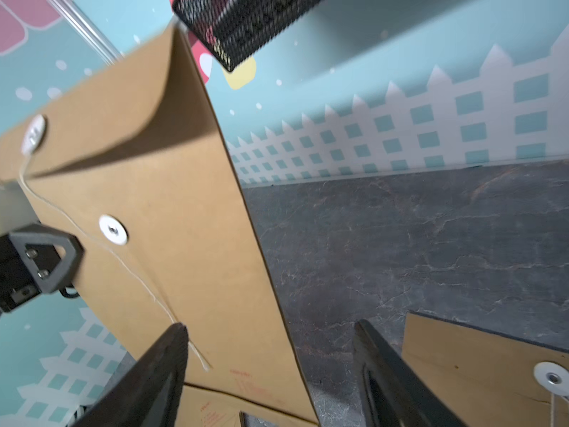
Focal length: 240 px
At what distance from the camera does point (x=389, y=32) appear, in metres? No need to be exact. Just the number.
0.34
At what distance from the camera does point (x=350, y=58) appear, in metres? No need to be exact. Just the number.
0.39
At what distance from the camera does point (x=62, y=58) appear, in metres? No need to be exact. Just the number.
0.55
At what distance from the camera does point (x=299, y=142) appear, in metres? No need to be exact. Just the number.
0.58
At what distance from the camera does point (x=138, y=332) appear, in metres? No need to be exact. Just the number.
0.25
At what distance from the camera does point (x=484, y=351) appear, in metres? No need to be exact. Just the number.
0.27
